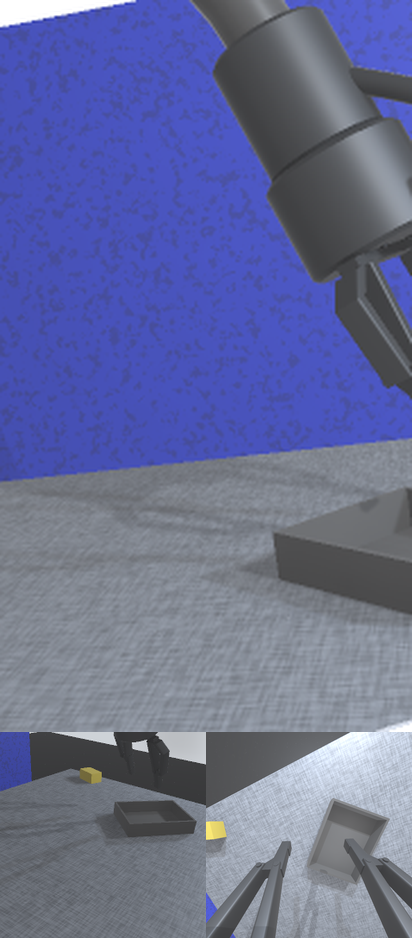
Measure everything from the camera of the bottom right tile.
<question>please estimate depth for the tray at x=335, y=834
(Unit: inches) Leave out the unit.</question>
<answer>7.1</answer>
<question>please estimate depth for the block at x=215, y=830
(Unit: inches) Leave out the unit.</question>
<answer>6.9</answer>
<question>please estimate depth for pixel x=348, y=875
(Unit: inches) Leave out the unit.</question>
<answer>7.3</answer>
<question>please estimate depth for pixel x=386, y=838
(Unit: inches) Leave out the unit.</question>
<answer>7.1</answer>
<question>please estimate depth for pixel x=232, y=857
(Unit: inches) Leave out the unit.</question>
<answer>8.0</answer>
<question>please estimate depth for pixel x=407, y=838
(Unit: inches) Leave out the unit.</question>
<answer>7.0</answer>
